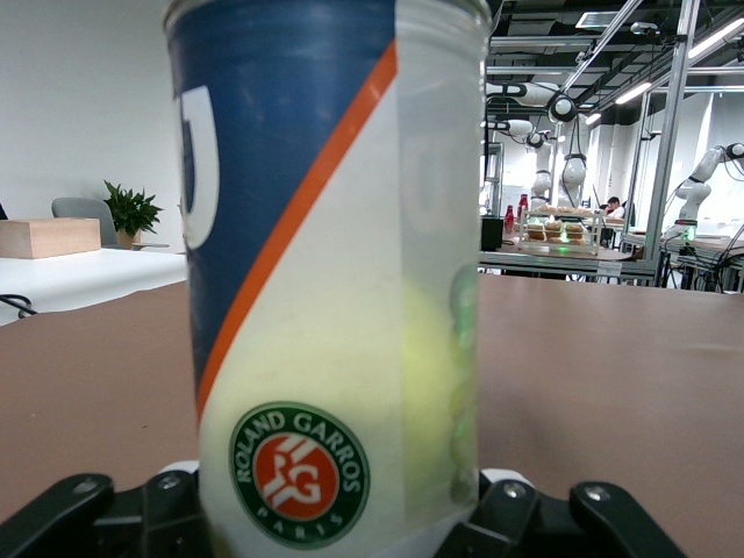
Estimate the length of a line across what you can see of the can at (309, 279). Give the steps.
Actual span ≈ 6.0 cm
Endpoints: (188, 279), (474, 279)
Span in the image = 474 - 188 = 286 px
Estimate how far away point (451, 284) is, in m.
0.093
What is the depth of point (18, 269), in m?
0.981
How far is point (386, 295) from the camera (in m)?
0.086
